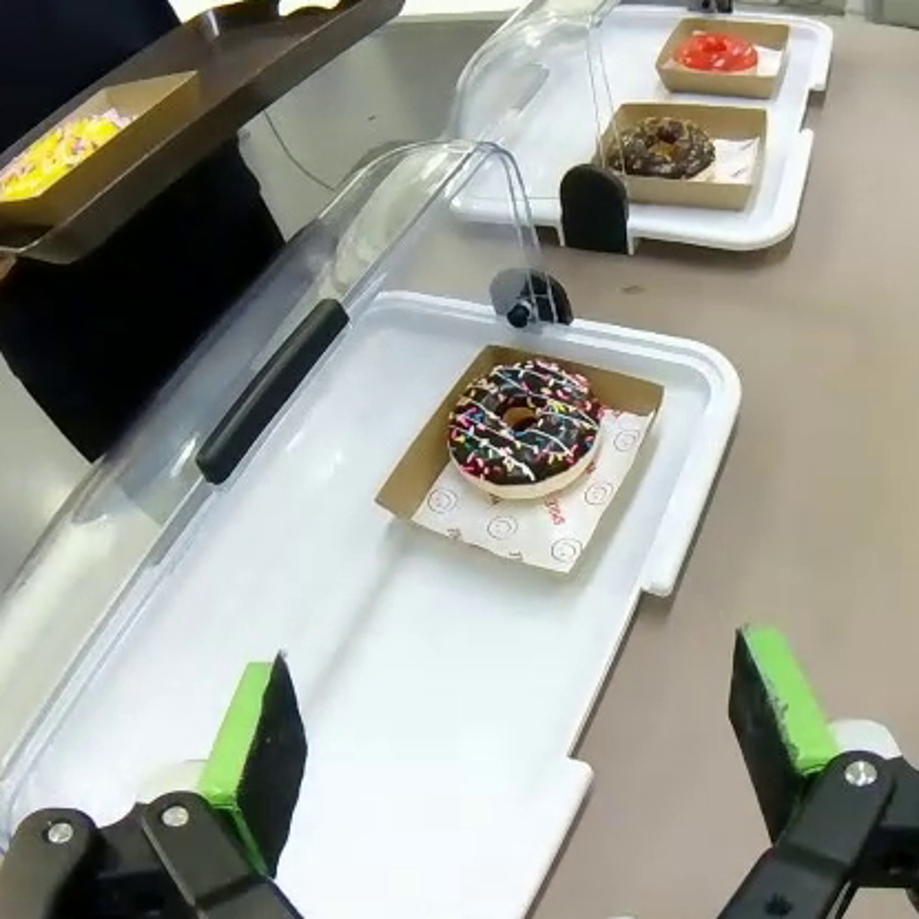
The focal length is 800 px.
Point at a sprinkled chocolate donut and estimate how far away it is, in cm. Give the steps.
Position in the image: (669, 149)
Edge pixels: (607, 148), (714, 148)
Span in pixels = 714 - 607 = 107 px
Real span ≈ 9.3 cm
Depth = focal length * real span / span in pixels = 800 * 9.3 / 107 = 69.5 cm
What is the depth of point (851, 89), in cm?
74.3
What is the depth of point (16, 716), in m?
0.250
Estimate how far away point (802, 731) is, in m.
0.101
